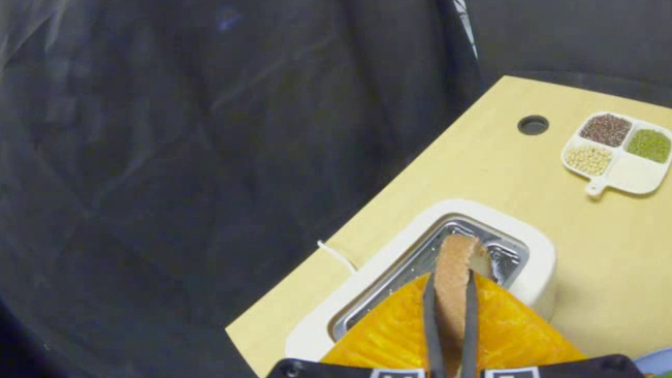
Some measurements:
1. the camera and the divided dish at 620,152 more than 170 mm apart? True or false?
true
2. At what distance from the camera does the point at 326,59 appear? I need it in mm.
approx. 628 mm
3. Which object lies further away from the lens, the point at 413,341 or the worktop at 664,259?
the worktop at 664,259
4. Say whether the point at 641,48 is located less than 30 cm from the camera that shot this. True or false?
false
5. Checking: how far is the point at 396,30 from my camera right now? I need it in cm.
approx. 64.8 cm
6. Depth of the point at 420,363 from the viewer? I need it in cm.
approx. 8.4 cm
